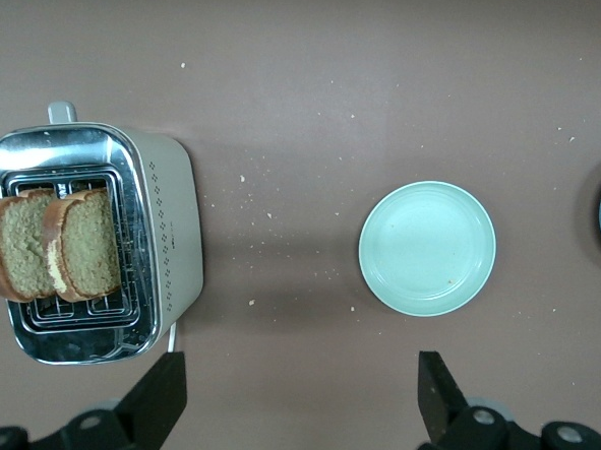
> Do you know how far the fingertips are from the toaster seen at column 68, row 155?
About 34.4 centimeters
> gripper cam: up or down to line up with the bread slice seen at column 79, row 246?
Up
> What's the approach distance from the fingertips to the mint-green plate seen at column 428, row 236?
About 41.6 centimeters
> Left or right of the claw is the mint-green plate seen at column 428, row 236?
Right
